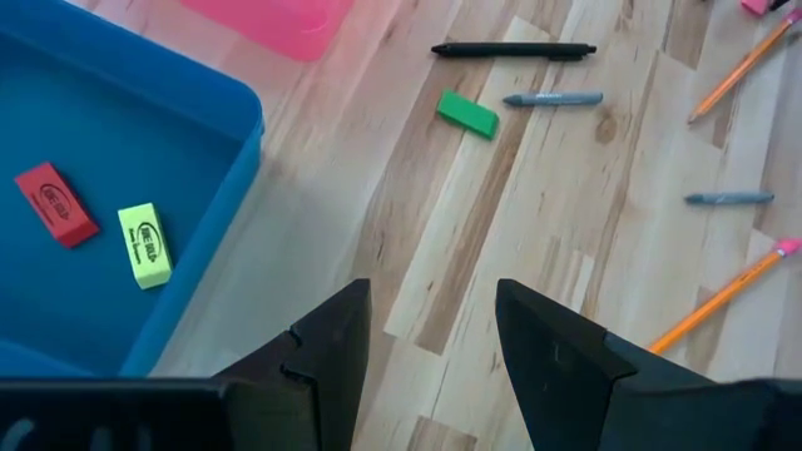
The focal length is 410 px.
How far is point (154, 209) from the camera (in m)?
0.249
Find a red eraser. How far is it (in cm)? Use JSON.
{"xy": [55, 204], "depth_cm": 23.7}
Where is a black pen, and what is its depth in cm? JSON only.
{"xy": [514, 50], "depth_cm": 32.7}
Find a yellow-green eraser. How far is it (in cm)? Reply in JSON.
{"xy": [143, 244], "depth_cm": 24.3}
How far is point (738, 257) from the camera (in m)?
0.340
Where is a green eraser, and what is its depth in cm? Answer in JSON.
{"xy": [466, 113], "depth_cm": 30.9}
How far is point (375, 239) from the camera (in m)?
0.283
